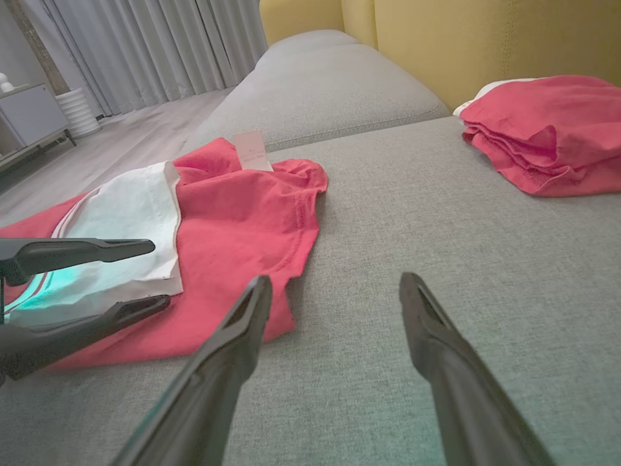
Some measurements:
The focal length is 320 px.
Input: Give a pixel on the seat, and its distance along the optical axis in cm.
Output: (512, 276), 17.0 centimeters
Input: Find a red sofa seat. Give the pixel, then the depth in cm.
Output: I don't see any red sofa seat in this image.
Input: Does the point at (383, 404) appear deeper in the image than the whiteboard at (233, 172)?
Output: I can't find the whiteboard in this picture.
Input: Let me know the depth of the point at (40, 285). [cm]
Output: About 21.6 centimeters from the camera.
